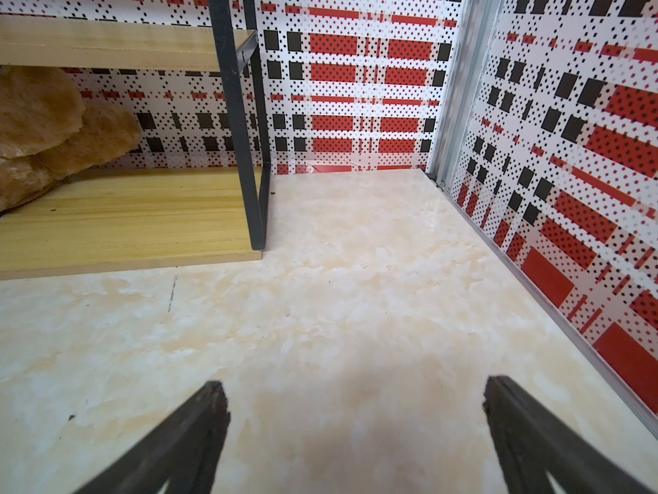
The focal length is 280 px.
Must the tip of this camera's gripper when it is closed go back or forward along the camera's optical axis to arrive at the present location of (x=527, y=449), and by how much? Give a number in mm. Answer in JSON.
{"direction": "back", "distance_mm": 20}

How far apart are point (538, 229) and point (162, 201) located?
0.48m

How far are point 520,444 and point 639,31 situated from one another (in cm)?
32.6

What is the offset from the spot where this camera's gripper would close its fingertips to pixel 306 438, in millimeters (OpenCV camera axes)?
(-23, 66, 88)

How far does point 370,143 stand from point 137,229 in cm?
35.6

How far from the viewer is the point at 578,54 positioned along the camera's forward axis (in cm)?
25.5

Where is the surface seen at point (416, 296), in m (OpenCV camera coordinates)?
(0.089, 0.046, 0.271)

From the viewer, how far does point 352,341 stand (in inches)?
9.28

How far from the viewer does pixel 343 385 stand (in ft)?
0.68

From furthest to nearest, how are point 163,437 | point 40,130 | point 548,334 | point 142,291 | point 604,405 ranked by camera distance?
point 40,130 → point 142,291 → point 548,334 → point 604,405 → point 163,437

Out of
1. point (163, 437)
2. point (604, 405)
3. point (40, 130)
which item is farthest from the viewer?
point (40, 130)

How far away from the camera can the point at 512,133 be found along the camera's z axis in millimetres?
345

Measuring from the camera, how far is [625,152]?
0.735 feet

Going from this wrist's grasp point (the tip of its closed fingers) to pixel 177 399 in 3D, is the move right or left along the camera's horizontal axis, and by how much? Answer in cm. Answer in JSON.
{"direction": "left", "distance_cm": 11.4}

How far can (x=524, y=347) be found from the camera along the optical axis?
0.23 m

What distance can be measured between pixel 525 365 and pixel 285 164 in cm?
42.6

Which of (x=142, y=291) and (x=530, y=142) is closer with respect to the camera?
(x=142, y=291)

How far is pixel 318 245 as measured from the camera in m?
0.33

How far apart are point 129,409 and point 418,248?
292 millimetres

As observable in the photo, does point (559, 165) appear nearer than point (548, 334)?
No

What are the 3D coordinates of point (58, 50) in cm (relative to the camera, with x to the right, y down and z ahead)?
(-17.2, -11.7, 19.2)

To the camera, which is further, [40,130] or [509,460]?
[40,130]

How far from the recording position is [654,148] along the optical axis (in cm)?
20.3

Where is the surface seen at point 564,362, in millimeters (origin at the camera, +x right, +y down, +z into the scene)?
(199, 91, 217)

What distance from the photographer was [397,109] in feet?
1.49

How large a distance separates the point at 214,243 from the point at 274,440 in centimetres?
19.9

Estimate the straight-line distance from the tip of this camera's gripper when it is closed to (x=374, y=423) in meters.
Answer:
0.11
